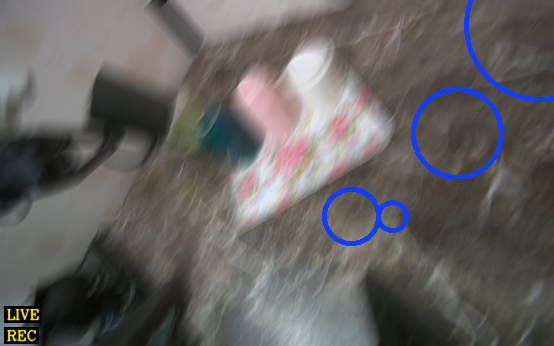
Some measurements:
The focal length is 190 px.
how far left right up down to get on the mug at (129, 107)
Translate 0.214 m left and 0.038 m up.
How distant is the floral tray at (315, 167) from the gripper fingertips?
Something like 0.256 m.
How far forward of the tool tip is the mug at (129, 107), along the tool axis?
Still 0.234 m.
